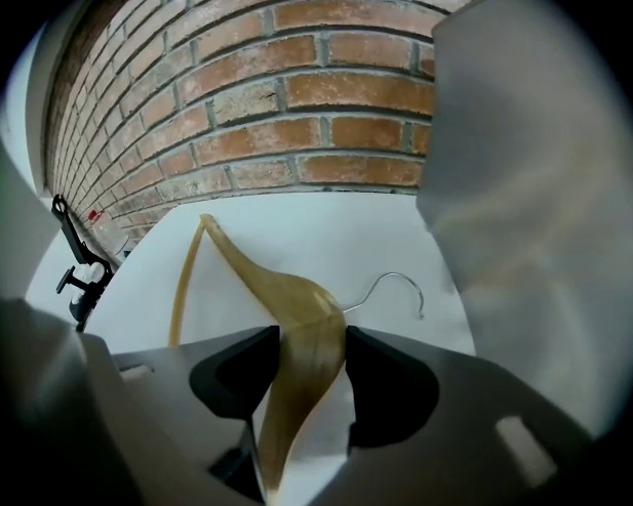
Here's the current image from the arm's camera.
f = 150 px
point column 339, row 191 rearward offset from point column 322, row 146: 5.2 centimetres
distance from camera to point column 447, row 234: 13.0 centimetres
distance point column 447, row 234 to point column 368, row 200: 13.3 centimetres
distance camera to point column 211, row 174: 24.8 centimetres
